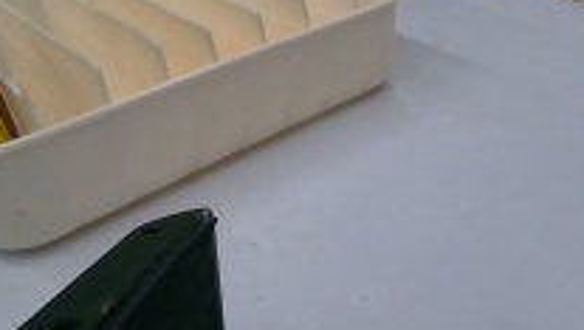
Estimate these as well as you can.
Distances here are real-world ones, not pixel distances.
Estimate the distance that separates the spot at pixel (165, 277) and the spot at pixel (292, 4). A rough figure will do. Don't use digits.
two hundred twenty-seven millimetres
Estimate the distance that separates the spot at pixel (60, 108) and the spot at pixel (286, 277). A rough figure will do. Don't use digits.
one hundred forty-four millimetres
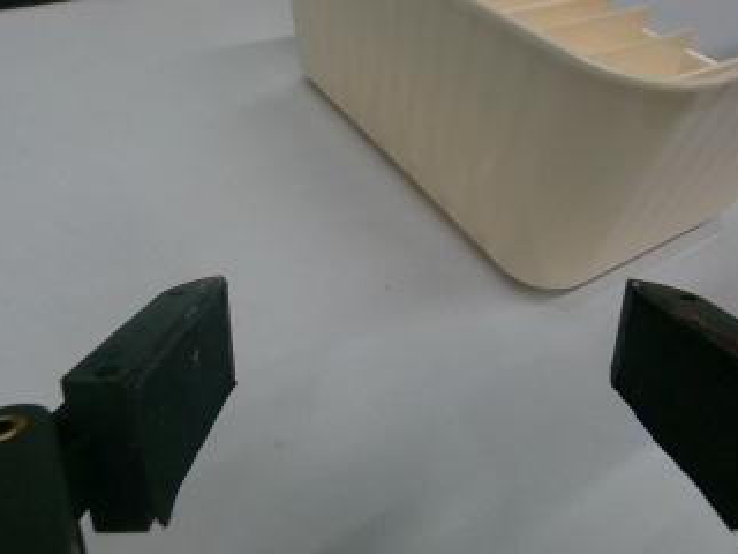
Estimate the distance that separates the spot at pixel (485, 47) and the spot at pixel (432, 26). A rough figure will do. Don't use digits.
thirty-seven millimetres
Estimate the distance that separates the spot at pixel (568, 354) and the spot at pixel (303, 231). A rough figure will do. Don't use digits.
one hundred fifty-two millimetres
